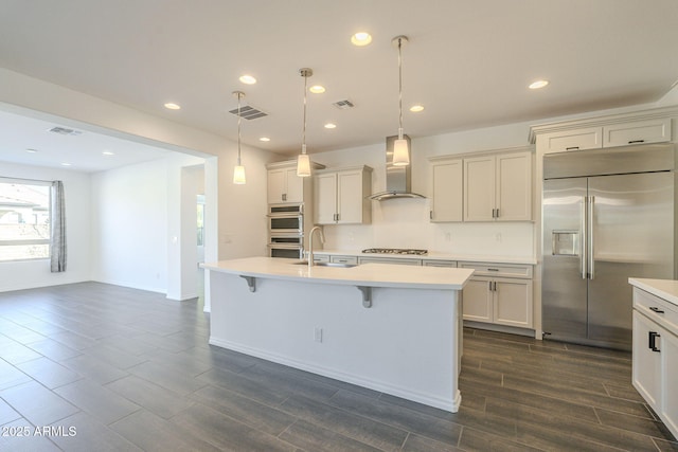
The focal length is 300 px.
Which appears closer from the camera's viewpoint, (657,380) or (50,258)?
(657,380)

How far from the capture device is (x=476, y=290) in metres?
3.75

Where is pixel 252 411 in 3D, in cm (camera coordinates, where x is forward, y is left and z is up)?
(212, 62, -132)

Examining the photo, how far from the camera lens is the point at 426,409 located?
2137 millimetres

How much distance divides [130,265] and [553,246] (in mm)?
8037

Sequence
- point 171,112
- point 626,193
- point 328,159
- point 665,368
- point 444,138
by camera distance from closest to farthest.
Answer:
point 665,368 → point 626,193 → point 171,112 → point 444,138 → point 328,159

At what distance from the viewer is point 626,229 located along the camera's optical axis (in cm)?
305

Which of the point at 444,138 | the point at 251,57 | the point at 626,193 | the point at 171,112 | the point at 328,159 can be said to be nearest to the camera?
the point at 251,57

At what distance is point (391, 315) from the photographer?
2346 mm

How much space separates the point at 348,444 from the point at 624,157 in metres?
3.74

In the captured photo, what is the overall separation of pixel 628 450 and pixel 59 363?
14.9 feet

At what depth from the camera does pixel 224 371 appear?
107 inches

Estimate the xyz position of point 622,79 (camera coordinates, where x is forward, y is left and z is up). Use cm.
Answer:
(279, -267, 138)

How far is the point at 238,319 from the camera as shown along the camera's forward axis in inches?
125

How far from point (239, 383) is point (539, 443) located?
2.17m

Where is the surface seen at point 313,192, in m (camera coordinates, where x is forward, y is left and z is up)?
(5.22, 0.46, 0.60)

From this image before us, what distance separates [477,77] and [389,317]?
2.32 m

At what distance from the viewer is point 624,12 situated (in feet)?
6.29

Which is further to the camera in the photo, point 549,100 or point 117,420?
point 549,100

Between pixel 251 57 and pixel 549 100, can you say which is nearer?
pixel 251 57

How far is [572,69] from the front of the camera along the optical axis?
8.58ft

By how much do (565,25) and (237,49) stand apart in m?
2.37

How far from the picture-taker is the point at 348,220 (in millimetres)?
4875
